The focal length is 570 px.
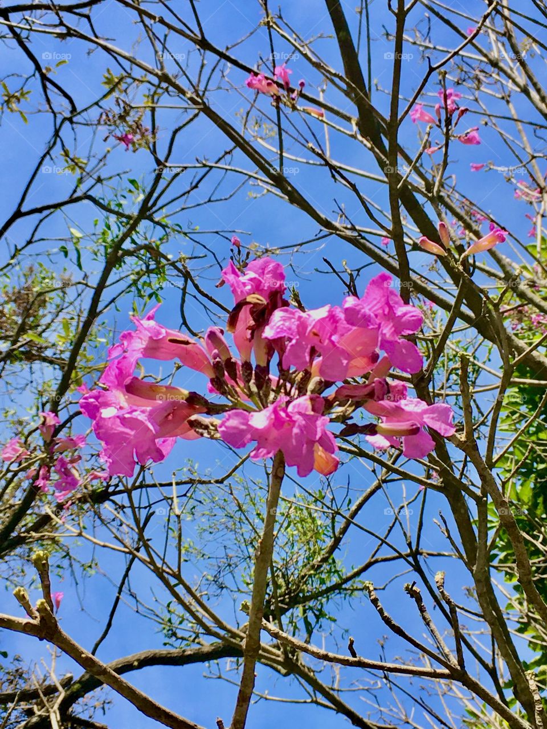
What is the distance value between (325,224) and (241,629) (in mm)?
1943

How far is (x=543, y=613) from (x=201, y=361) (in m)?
1.01

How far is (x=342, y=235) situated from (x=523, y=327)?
2.73 meters

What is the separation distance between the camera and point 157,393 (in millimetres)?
995

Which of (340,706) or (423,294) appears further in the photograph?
(423,294)

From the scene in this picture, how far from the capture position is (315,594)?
3.60m

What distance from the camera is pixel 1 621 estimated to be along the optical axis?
2.80 ft

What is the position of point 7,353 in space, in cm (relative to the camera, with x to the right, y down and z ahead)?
(-162, -7, 346)

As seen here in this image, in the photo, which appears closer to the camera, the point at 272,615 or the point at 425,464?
the point at 425,464

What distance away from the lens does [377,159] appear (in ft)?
8.46

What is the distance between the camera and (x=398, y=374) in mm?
2104

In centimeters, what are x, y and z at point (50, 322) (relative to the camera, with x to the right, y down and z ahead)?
(-161, -30, 411)

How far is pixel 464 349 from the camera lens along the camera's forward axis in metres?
3.40

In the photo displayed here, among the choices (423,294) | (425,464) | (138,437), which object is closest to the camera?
(138,437)

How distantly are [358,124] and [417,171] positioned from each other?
1.99ft

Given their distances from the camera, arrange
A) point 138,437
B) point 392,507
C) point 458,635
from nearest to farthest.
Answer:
point 138,437
point 458,635
point 392,507

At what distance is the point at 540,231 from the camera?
3.72 m

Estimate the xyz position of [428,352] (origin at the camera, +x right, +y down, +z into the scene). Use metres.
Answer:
(0.79, -0.06, 2.90)

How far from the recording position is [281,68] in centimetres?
347

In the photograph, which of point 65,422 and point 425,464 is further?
point 65,422

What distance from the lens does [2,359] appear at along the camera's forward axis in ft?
11.7

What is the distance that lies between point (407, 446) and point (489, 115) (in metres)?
3.29

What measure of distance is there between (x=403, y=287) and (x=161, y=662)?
3.21 metres
